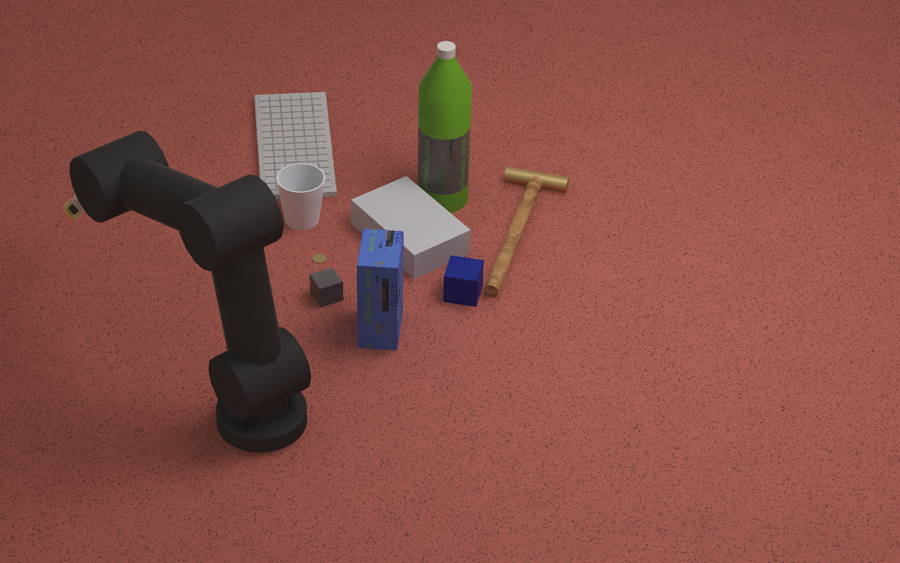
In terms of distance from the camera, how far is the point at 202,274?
3486mm

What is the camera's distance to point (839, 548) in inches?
119.81

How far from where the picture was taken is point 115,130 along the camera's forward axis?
378.9 cm

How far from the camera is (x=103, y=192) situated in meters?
3.10

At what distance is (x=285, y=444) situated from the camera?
3169 mm

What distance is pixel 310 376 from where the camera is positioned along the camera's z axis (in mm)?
3149

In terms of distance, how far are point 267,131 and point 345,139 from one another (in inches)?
5.49

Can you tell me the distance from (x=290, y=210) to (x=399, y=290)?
343 millimetres

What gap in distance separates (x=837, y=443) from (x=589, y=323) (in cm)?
45.1

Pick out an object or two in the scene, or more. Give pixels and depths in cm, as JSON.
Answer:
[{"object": "bottle", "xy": [444, 130], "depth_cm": 351.4}]

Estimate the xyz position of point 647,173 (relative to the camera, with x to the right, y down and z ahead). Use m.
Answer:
(0.347, -0.189, 3.726)

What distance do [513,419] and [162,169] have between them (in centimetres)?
65.3

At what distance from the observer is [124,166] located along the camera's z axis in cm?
312.0

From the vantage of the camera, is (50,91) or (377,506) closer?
(377,506)

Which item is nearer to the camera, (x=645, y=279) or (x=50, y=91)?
(x=645, y=279)

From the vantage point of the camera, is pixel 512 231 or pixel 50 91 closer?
pixel 512 231

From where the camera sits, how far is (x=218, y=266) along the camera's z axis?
299.3 centimetres

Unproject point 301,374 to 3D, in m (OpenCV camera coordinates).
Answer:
(-0.219, 0.138, 3.138)
